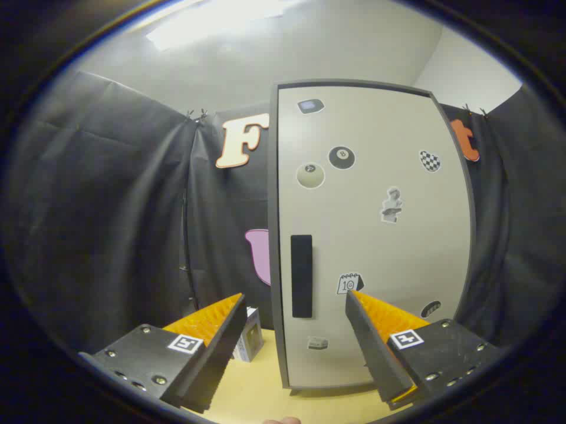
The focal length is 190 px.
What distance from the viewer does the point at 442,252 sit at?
0.241 metres

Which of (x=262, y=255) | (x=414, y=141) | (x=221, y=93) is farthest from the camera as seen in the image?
(x=221, y=93)

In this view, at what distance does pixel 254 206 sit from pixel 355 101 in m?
0.618

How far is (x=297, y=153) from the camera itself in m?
0.302

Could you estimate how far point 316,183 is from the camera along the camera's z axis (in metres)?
0.291

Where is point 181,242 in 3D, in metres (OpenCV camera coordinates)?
(-0.477, 0.156, 0.806)

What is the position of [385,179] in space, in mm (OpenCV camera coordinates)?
(161, -60, 271)

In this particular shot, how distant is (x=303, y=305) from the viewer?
264 mm

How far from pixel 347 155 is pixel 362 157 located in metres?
0.025

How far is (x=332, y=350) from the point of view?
0.853 ft

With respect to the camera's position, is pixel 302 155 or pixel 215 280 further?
pixel 215 280

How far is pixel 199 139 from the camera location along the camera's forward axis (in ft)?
2.989

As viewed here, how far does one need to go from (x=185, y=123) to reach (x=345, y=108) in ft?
2.976

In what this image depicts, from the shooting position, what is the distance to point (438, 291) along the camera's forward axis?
0.234 meters

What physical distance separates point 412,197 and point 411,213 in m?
0.030

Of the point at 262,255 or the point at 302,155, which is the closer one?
the point at 302,155

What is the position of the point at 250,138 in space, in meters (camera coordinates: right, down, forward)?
(-0.159, -0.398, 0.850)

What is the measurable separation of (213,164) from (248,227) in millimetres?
402

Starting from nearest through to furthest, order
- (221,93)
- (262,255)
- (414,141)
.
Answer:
(414,141) → (262,255) → (221,93)

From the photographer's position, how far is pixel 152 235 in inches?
26.61

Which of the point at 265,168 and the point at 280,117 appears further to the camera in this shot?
the point at 265,168

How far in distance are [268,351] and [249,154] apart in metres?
0.986

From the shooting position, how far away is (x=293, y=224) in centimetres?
29.3
